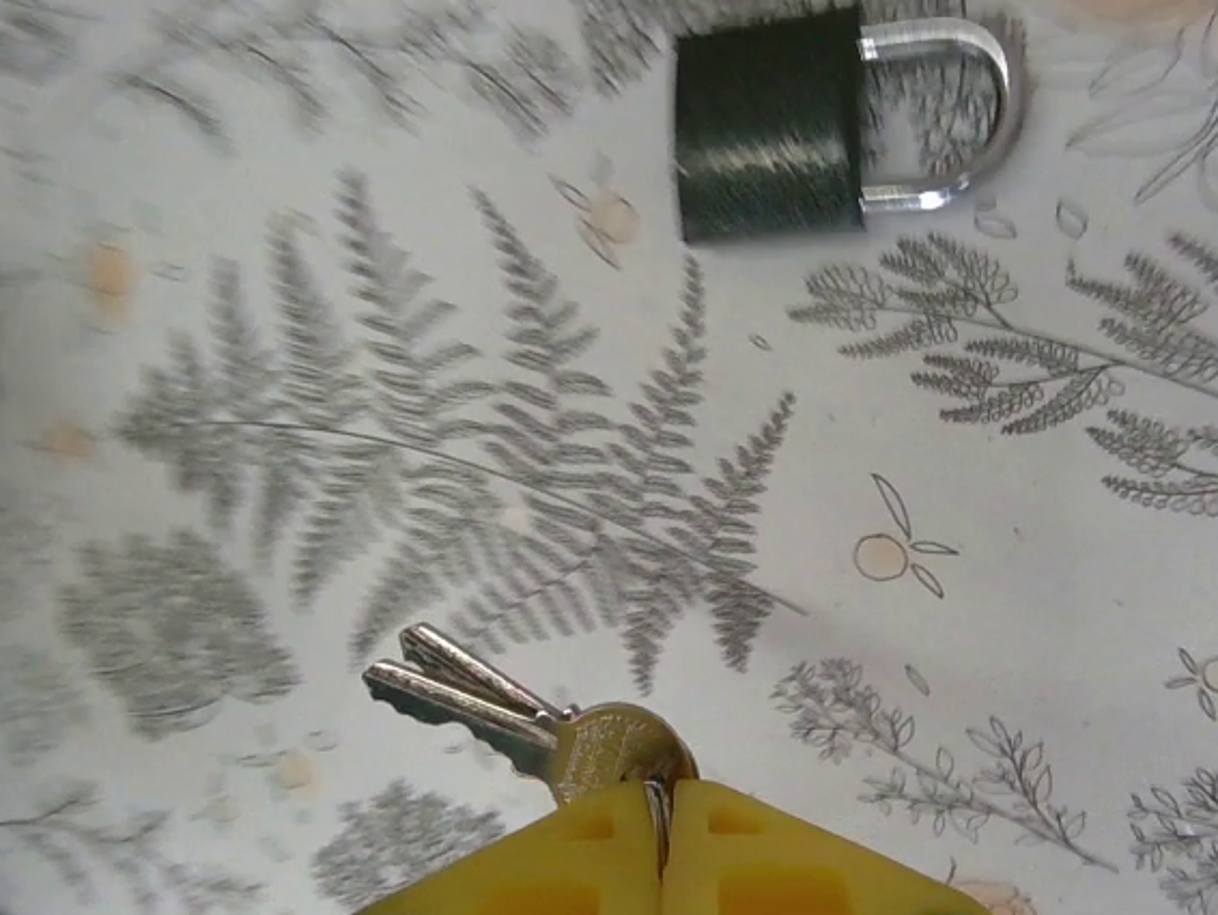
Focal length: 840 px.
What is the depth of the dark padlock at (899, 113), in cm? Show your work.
Physical span ~ 5.1 cm
Edges: (673, 134), (1023, 103)
Span in pixels = sqrt((1023 - 673)**2 + (134 - 103)**2) = 351 px
Depth = focal length * physical span / span in pixels = 840 * 5.1 / 351 = 12.2 cm
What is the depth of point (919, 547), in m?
0.137
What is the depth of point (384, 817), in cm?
18.6
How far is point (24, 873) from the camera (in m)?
0.238
